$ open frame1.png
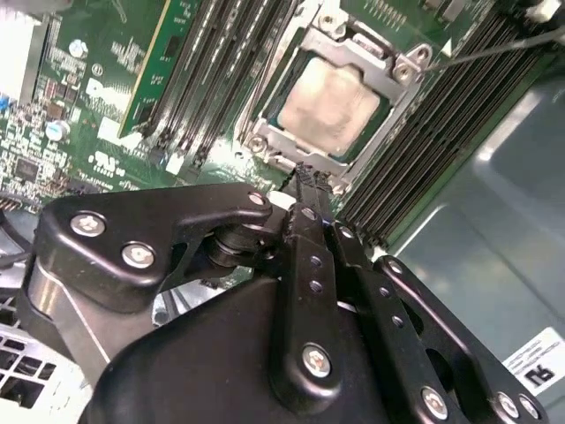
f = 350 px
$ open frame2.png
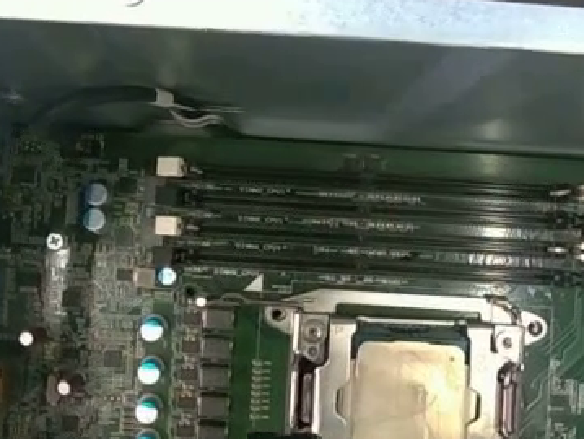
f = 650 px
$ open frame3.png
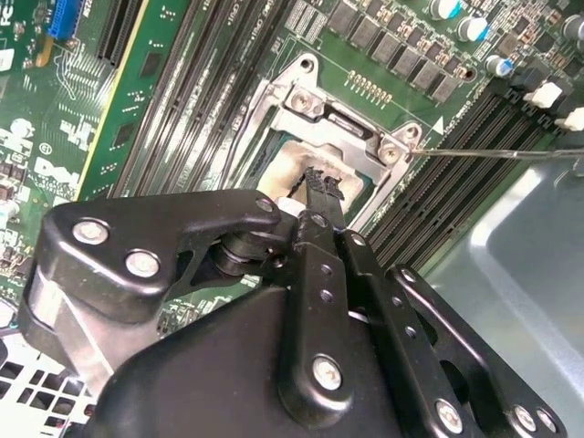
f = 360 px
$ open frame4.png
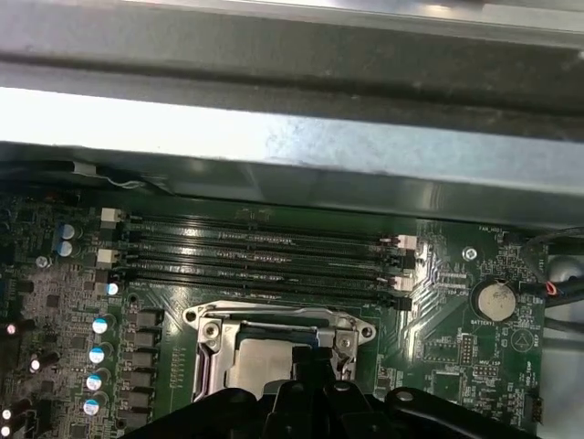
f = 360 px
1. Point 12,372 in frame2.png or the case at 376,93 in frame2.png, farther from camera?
Point 12,372 in frame2.png
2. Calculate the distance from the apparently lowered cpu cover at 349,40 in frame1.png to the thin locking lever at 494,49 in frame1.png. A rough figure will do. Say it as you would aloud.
Three inches
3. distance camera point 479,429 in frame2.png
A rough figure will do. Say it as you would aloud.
Nine inches
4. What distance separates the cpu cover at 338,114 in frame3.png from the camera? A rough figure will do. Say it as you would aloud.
Six inches
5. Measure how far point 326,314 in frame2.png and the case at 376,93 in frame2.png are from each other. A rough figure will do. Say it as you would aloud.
Four inches
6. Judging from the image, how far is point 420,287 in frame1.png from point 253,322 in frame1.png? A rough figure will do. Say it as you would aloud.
Three inches
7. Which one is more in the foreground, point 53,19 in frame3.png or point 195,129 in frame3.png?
Point 53,19 in frame3.png
